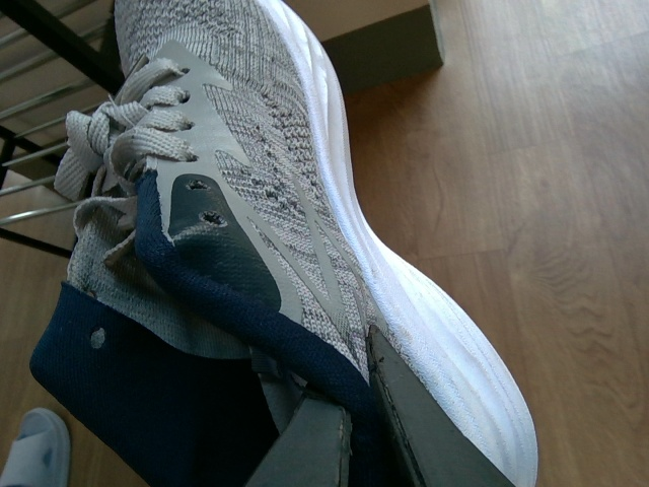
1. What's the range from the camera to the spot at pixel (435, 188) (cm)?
59.0 cm
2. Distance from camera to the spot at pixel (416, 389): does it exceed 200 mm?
no
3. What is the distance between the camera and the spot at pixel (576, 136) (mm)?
537 mm
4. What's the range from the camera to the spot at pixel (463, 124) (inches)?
23.8 in
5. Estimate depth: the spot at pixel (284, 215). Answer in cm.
10.0 cm
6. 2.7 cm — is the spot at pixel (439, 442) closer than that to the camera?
no
